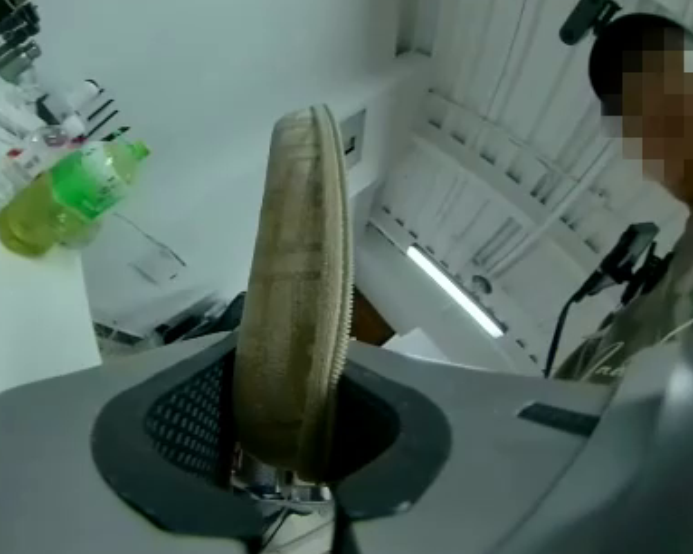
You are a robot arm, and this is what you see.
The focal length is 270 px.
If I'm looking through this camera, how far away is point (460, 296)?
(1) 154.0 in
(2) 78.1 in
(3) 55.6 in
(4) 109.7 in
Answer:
(4) 109.7 in
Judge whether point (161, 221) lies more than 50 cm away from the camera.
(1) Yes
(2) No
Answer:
(1) Yes
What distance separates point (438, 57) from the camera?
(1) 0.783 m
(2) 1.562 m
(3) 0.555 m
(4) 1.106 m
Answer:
(2) 1.562 m
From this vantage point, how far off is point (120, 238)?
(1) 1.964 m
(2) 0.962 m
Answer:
(2) 0.962 m
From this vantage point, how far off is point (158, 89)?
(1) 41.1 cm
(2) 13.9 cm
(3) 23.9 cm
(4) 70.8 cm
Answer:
(4) 70.8 cm
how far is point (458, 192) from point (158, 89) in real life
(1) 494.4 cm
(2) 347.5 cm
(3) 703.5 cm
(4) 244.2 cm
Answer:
(4) 244.2 cm
